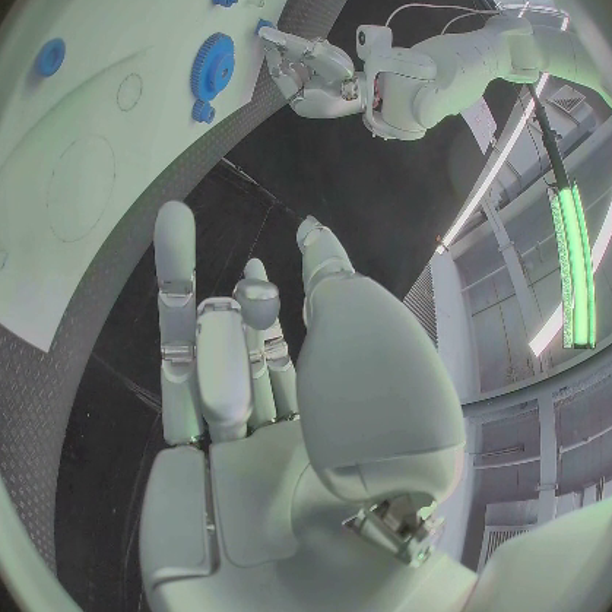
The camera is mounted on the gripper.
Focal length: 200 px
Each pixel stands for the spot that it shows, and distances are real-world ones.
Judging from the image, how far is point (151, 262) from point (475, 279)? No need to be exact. 353 centimetres
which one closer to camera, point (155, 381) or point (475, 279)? point (155, 381)
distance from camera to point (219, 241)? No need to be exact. 76 centimetres
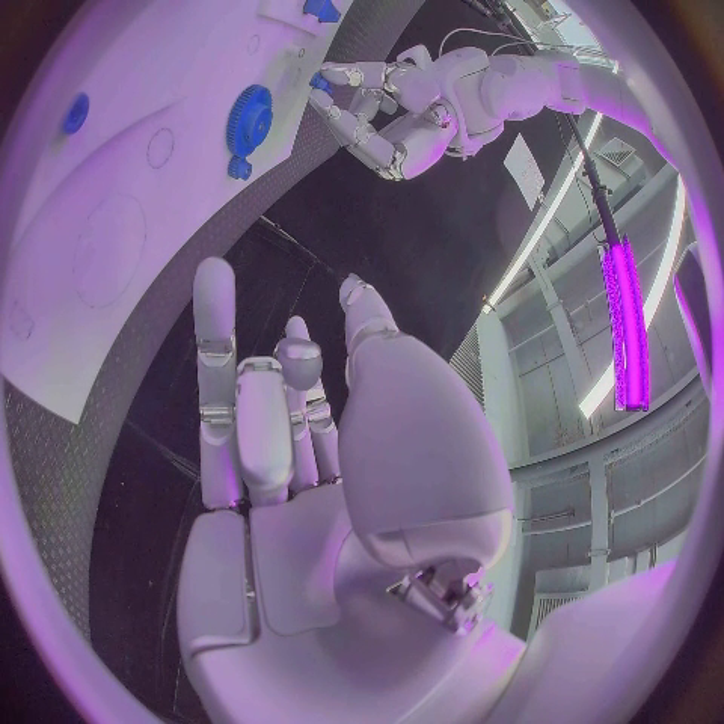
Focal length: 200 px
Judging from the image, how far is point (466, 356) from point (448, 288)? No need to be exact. 97 centimetres
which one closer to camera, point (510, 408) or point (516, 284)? point (510, 408)
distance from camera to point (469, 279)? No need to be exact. 91 centimetres
